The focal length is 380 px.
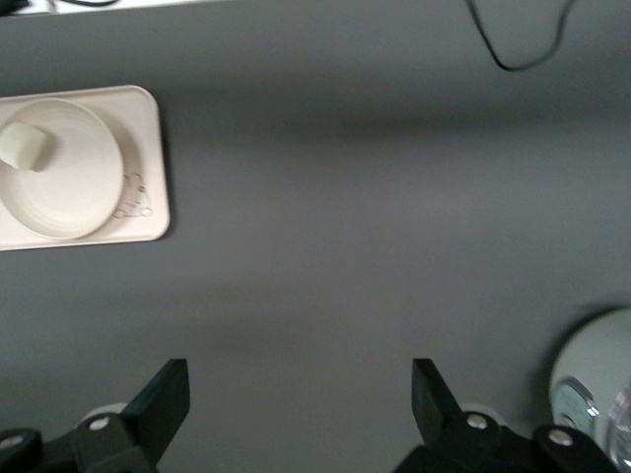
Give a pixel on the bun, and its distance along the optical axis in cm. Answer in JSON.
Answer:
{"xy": [25, 149], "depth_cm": 53.3}

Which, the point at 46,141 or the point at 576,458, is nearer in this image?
the point at 576,458

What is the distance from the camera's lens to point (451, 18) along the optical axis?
0.511 meters

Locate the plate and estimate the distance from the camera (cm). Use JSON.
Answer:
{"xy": [69, 187], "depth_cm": 56.3}

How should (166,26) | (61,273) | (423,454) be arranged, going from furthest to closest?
(61,273) → (166,26) → (423,454)

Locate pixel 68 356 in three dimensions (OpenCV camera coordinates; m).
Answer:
(-0.395, 0.188, 0.599)

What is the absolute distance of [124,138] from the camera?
1.816 feet

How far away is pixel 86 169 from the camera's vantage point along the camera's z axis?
1.836ft

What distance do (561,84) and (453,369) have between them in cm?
42.6

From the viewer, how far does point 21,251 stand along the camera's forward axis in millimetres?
584

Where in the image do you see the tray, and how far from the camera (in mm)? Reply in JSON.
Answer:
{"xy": [149, 212], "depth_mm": 561}

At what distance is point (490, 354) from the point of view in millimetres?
558

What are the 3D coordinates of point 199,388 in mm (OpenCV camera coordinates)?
(-184, 235, 591)

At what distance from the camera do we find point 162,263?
0.572 meters

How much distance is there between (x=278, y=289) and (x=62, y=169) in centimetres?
36.7

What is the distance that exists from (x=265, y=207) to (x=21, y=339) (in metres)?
0.449

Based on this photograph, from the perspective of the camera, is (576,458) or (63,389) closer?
(576,458)

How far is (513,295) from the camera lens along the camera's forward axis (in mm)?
547

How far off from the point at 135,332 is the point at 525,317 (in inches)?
23.08

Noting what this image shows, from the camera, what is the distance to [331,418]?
58.4 cm
